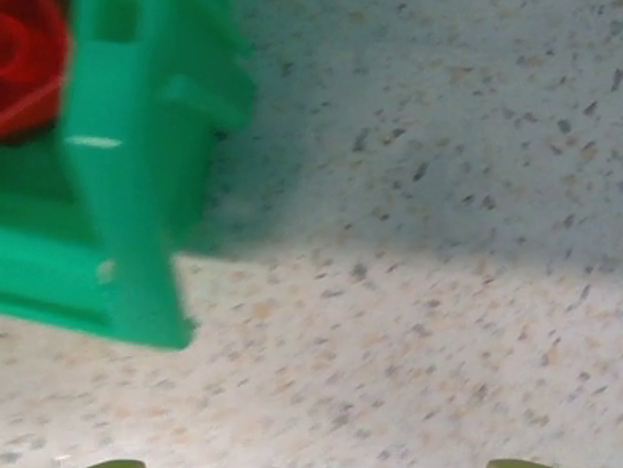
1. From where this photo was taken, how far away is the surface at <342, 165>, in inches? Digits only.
6
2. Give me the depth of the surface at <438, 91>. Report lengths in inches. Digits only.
6
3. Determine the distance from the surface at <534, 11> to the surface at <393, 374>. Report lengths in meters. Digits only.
0.09
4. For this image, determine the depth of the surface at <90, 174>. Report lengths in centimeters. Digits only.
9
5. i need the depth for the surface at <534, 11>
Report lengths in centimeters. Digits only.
15
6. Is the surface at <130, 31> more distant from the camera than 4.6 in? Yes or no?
No.
